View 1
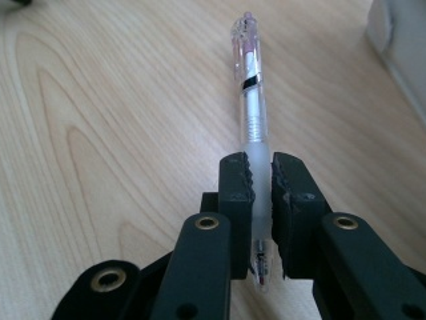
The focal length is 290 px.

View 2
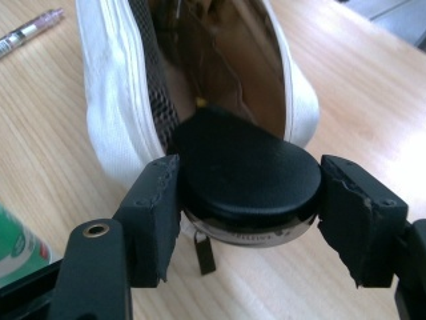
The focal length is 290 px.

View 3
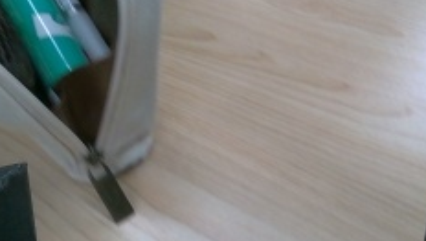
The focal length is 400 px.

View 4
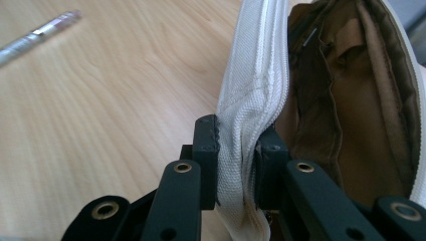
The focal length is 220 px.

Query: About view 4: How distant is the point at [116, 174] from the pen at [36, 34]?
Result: 18.7 cm
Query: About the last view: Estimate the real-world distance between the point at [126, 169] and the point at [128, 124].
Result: 4.2 cm
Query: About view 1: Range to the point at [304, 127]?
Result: 14.1 cm
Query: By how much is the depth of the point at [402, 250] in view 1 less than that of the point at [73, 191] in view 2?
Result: 8.4 cm
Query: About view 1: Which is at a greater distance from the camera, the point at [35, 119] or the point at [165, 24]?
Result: the point at [165, 24]
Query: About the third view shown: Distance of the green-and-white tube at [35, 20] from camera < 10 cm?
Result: no
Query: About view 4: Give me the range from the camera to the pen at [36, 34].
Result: 23.3 cm
